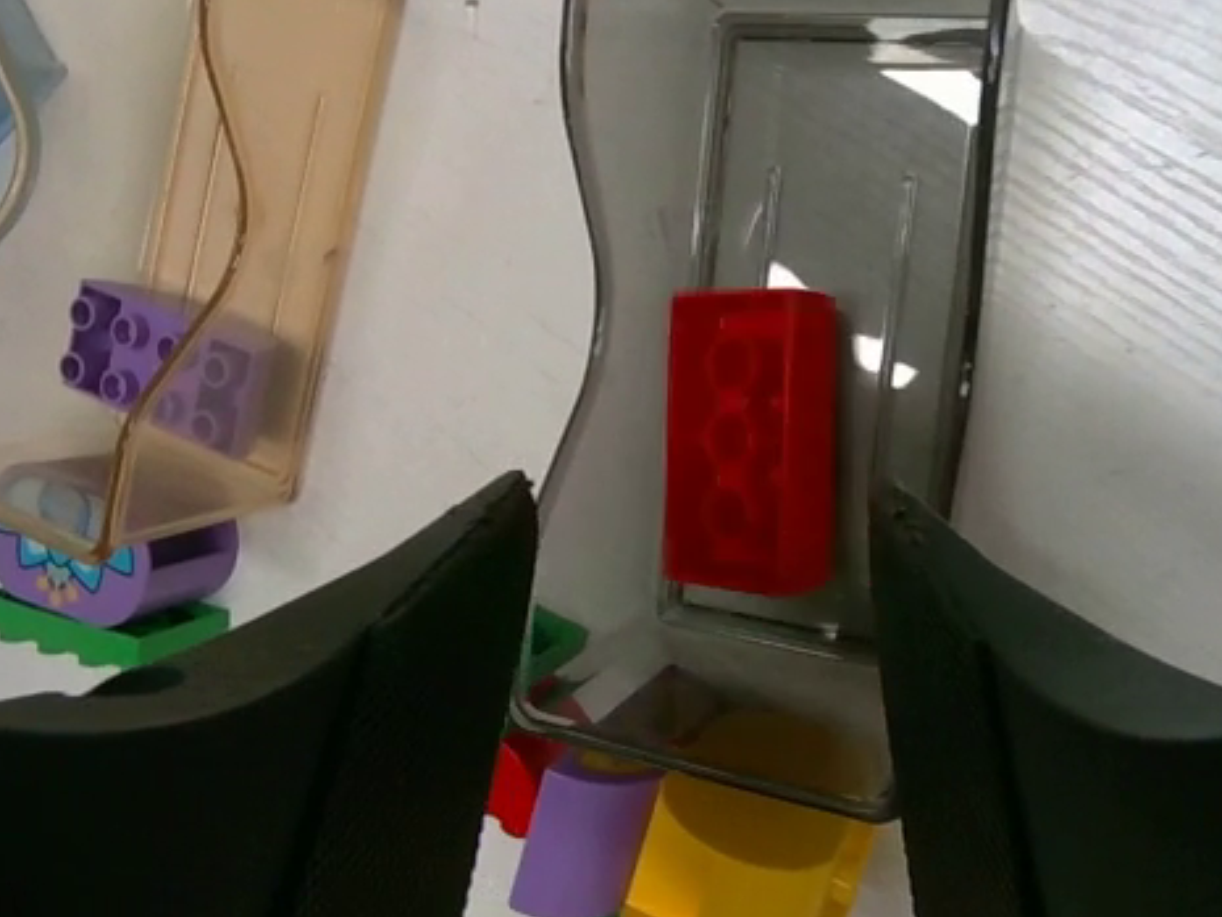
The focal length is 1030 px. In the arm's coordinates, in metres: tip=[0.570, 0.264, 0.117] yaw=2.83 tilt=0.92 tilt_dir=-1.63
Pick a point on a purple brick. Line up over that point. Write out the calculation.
Purple brick: pixel (124, 329)
Spot straight below the gripper: (826, 459)
Offset right in the picture ≈ -0.198 m
Offset up in the picture ≈ 0.030 m
Picture right, in the arm's axes = (cos(yaw), sin(yaw)) = (cos(2.83), sin(2.83)) = (-0.952, 0.307)
Picture up, in the arm's axes = (-sin(yaw), cos(yaw)) = (-0.307, -0.952)
Move = offset right · picture right + offset up · picture up = -0.198 · (-0.952, 0.307) + 0.030 · (-0.307, -0.952) = (0.179, -0.089) m
Goal = tip + move = (0.570, 0.264) + (0.179, -0.089) = (0.749, 0.175) m
Length of the move = √(0.179² + (-0.089)²) = 0.200 m
Lined up before moving (within 0.02 m)? 0.200 ≥ 0.02, so no
